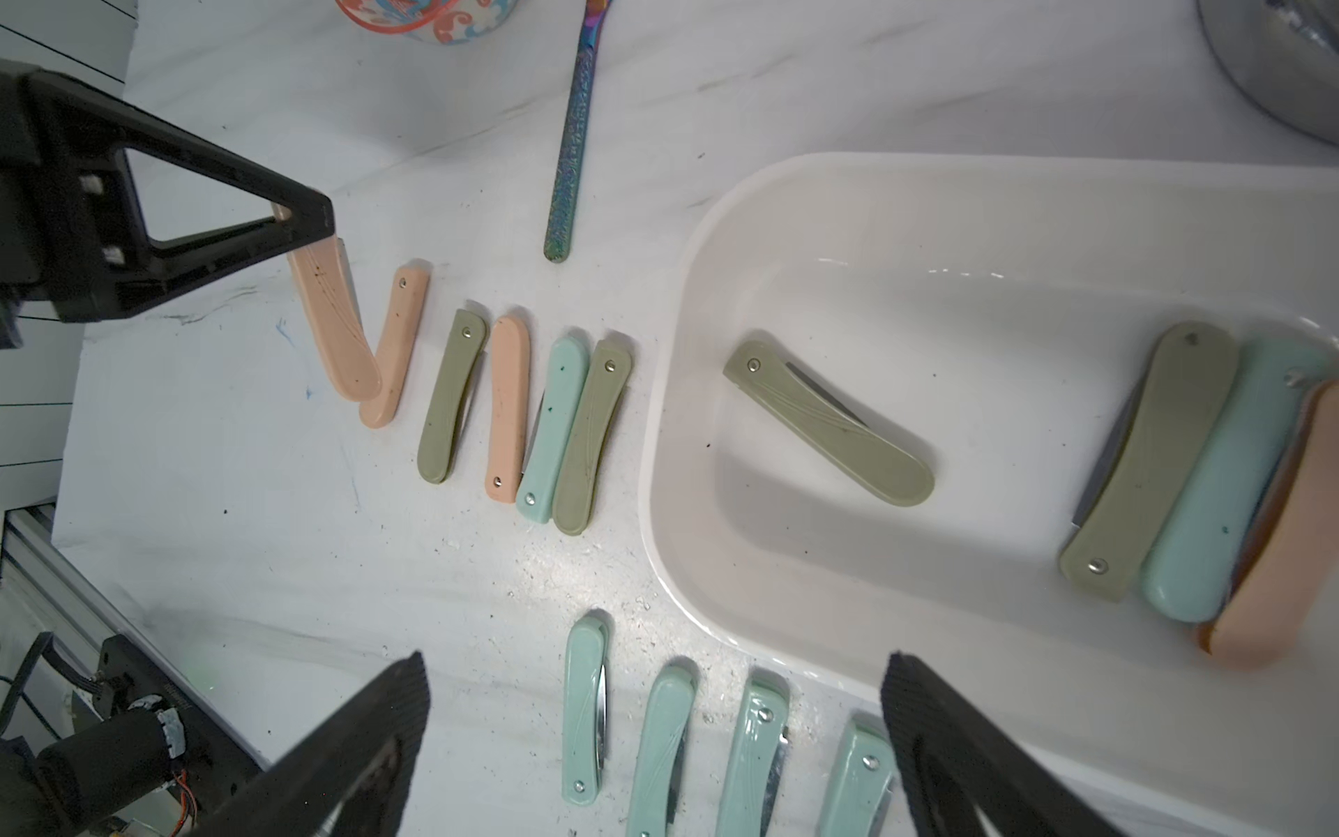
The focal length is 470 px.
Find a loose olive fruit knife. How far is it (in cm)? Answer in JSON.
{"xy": [830, 424], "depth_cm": 21.7}
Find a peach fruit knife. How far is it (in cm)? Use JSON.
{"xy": [333, 326], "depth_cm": 22.5}
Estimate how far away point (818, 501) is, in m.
0.225
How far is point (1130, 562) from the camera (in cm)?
17.9
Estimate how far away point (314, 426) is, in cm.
33.4
